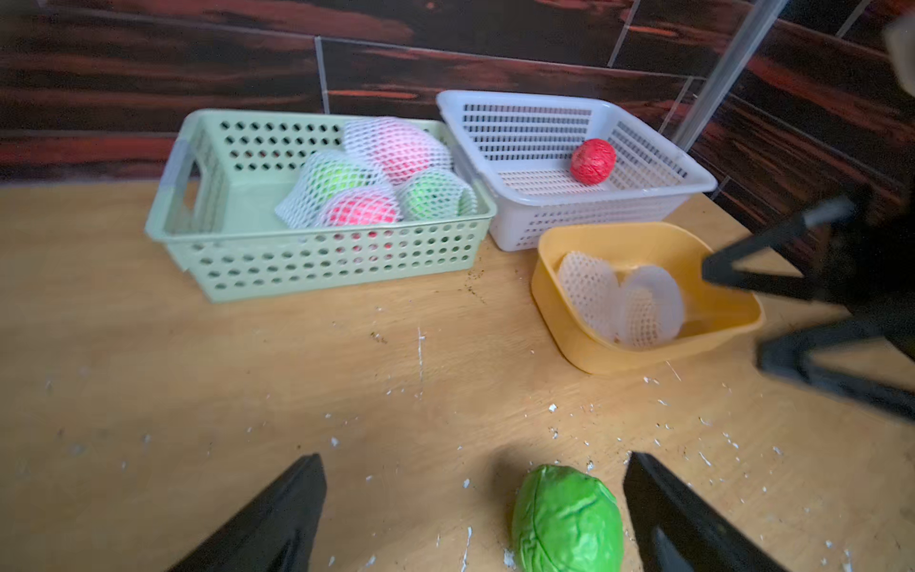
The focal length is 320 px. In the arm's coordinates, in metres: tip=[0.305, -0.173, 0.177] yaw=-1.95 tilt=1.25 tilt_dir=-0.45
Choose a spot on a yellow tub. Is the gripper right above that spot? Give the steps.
Yellow tub: at (549, 292)
Going straight down, the gripper lands at: (418, 556)
Offset right in the image ~ 0.109 m
Offset up in the image ~ 0.196 m
Image right, in the arm's axes = (cos(yaw), sin(yaw)) = (cos(-1.95), sin(-1.95)) = (-0.370, -0.929)
Image up, in the arm's axes = (-sin(yaw), cos(yaw)) = (0.929, -0.370)
Move = offset right * image right + offset up * image up = 0.109 * (-0.370, -0.929) + 0.196 * (0.929, -0.370) = (0.142, -0.174) m
New position = tip + move = (0.305, -0.173) + (0.142, -0.174) = (0.447, -0.347) m
Distance to move = sqrt(0.142**2 + (-0.174)**2) = 0.225 m
Lined up (within 0.02 m)? 0.225 >= 0.02, so no
